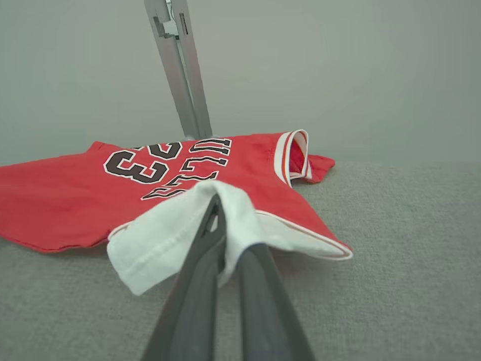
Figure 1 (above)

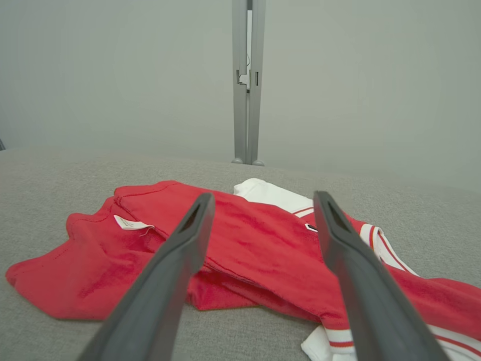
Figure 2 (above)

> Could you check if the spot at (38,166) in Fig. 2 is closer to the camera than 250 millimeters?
no
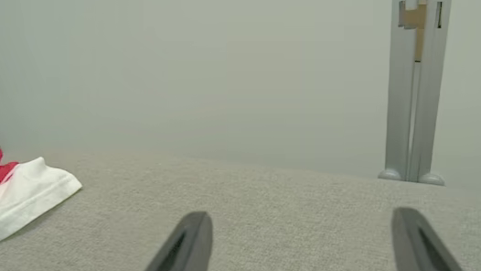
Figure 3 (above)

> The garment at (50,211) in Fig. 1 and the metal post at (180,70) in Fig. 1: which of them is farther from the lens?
the metal post
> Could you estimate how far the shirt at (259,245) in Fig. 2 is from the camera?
237 millimeters
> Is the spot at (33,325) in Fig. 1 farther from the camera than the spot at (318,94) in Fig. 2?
no
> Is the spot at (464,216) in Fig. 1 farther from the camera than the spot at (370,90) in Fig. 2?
no
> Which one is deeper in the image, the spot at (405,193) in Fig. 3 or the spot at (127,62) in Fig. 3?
the spot at (127,62) in Fig. 3
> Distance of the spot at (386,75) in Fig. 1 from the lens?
458 millimeters
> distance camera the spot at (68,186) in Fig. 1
254 millimeters
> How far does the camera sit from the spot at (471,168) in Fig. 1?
295 millimeters
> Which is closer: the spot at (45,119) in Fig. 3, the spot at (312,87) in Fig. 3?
the spot at (312,87) in Fig. 3
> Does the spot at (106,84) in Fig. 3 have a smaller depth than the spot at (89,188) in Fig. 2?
no
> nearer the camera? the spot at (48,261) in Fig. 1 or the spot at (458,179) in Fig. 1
the spot at (48,261) in Fig. 1
